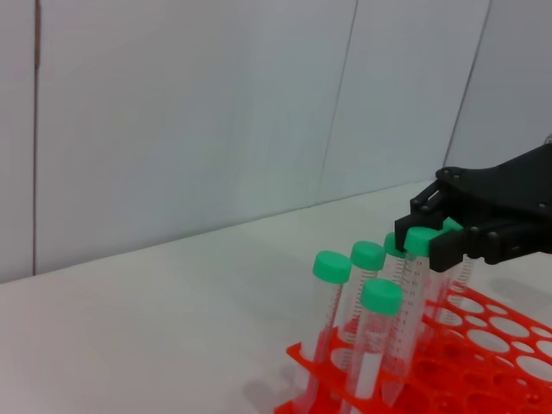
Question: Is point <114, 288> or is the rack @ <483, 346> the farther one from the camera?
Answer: Point <114, 288> is the more distant one.

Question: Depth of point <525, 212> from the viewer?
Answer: That's 284 millimeters.

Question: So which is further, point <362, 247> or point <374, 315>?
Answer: Point <362, 247>, it's more distant.

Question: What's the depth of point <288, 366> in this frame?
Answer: Around 392 millimeters.

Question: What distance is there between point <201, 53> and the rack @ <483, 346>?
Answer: Roughly 357 millimeters in a straight line.

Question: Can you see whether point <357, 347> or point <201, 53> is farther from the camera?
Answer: point <201, 53>

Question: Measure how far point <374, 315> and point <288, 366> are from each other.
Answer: approx 143 millimeters

